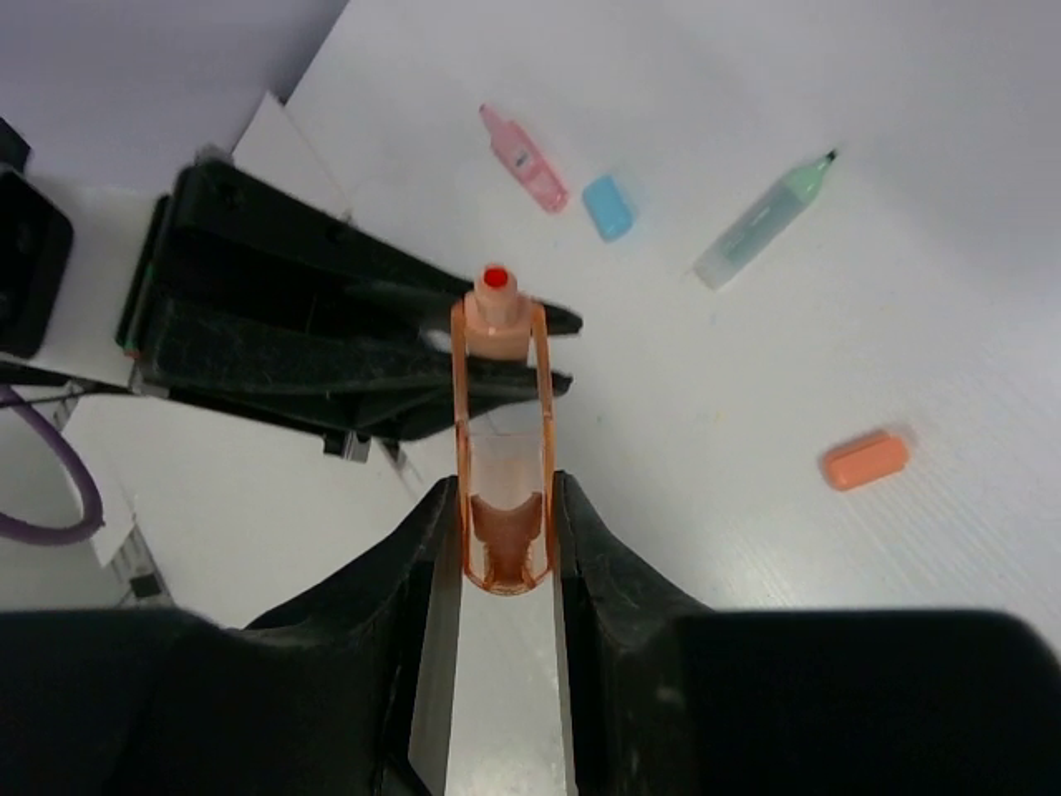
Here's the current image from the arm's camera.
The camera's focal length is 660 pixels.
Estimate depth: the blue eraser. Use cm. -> Maybe 44.7 cm.
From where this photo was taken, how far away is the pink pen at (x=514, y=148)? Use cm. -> I'd say 49.3 cm.
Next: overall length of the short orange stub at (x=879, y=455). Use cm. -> Around 4.5 cm long.
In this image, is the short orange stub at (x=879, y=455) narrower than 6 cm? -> Yep
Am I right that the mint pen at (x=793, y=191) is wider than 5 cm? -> Nope
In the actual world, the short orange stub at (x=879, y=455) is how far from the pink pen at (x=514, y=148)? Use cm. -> Approximately 33.0 cm.
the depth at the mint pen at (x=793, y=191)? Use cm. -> It's roughly 39.0 cm from the lens.
